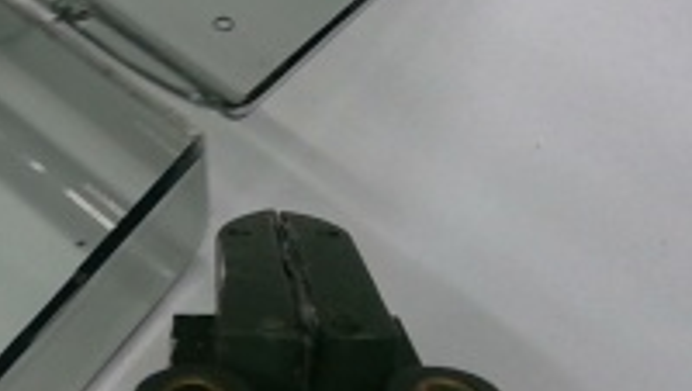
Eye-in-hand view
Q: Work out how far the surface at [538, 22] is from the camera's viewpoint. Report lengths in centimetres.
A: 16.8
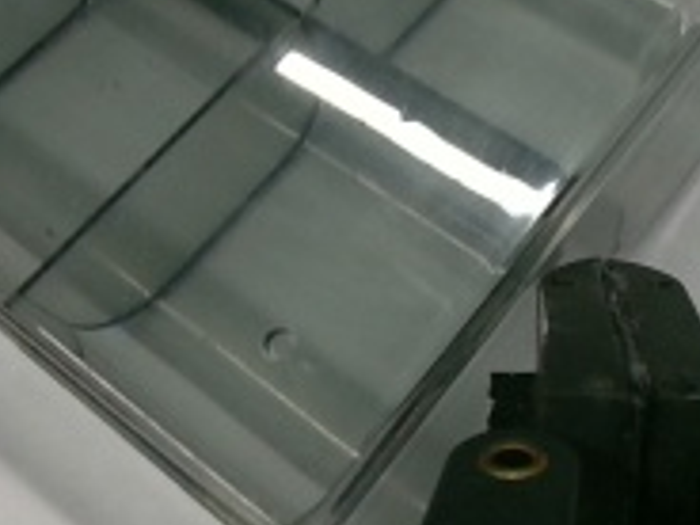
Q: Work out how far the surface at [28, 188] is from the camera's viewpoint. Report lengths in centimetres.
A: 16.9
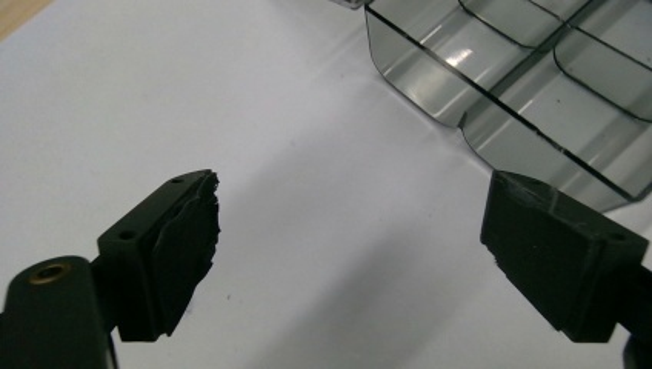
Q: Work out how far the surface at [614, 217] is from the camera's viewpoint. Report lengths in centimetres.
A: 13.8
